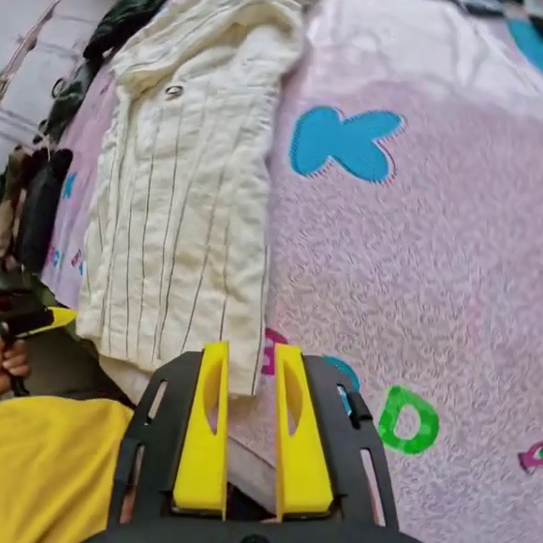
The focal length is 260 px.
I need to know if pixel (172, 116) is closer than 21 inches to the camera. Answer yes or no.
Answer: yes
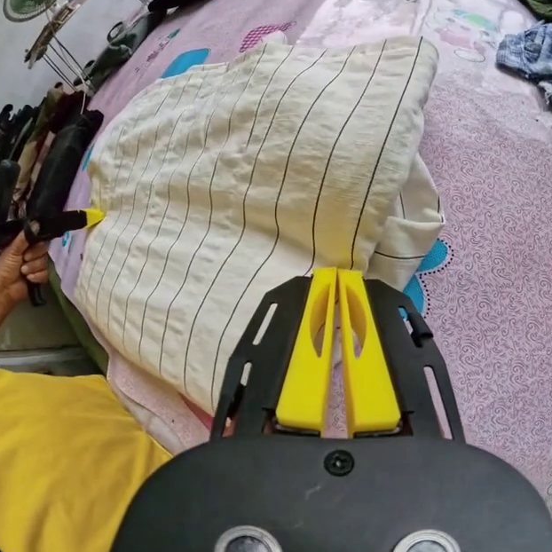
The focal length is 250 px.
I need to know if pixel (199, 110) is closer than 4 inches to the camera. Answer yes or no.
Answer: no
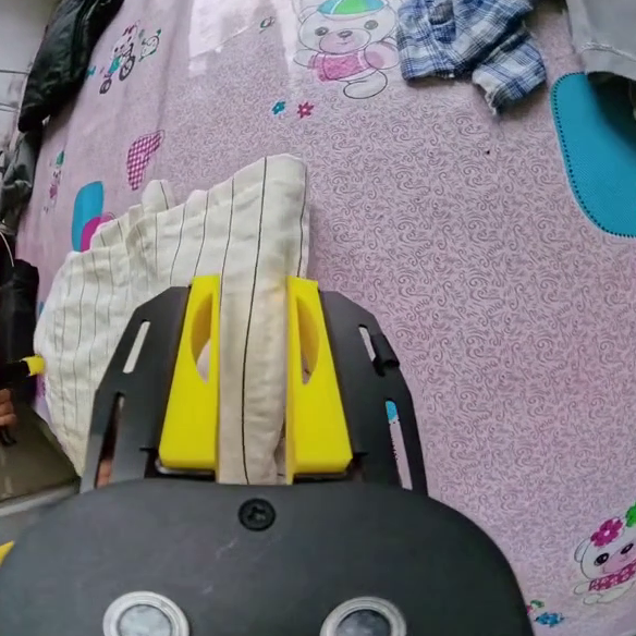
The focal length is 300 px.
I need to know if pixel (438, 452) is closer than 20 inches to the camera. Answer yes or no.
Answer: yes
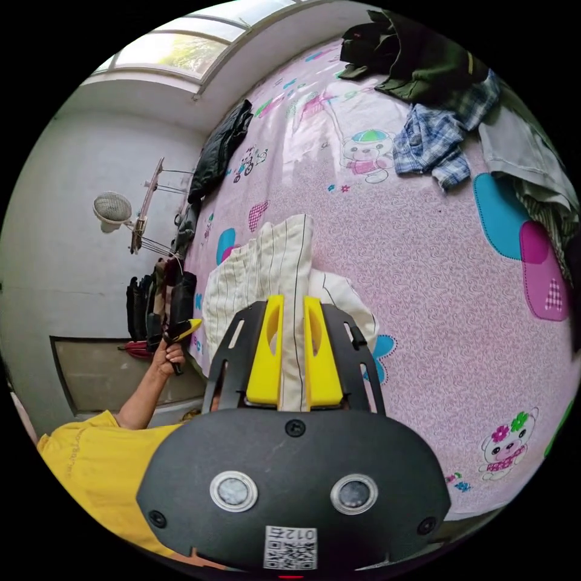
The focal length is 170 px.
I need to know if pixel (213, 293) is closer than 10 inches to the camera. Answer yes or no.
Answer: no
